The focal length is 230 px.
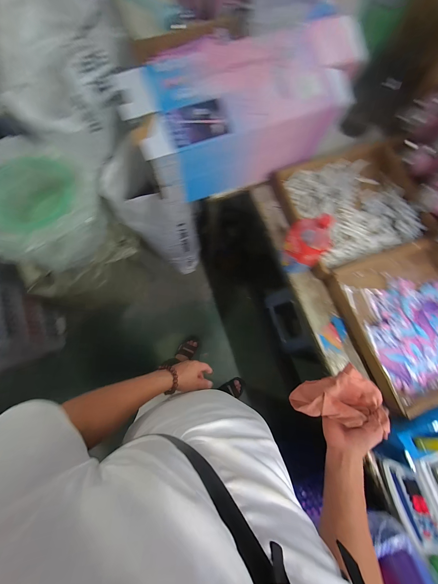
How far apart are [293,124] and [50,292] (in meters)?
1.02

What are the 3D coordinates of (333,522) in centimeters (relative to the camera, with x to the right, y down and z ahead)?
(18.4, 37.2, 37.1)

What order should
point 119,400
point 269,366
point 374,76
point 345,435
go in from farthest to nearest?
point 269,366 → point 374,76 → point 345,435 → point 119,400

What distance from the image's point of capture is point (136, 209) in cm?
85.3

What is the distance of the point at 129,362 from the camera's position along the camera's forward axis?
1464 millimetres

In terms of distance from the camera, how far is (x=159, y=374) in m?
0.46

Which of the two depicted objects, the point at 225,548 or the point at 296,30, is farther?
the point at 296,30

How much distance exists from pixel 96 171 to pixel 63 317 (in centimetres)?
91.1

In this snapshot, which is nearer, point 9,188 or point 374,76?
point 374,76

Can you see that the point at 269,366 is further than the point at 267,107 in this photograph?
Yes

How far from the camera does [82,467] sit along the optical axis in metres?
0.19

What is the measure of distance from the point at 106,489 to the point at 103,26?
1.26 metres

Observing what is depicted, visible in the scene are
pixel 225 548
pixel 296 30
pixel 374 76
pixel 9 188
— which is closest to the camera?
pixel 225 548

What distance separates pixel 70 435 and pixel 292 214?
0.69 metres

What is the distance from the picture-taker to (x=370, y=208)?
717 mm

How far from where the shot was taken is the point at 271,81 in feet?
1.77

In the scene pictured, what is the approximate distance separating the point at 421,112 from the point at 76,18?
1.10m

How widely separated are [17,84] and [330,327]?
1.21 meters

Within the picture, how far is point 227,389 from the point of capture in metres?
1.24

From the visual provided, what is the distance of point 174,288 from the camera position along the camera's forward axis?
144.6 cm

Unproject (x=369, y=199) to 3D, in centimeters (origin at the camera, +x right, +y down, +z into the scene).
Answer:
(48.1, -29.7, 73.5)

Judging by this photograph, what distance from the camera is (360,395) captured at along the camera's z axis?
1.471ft

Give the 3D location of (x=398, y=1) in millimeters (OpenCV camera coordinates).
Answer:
(436, -704, 558)
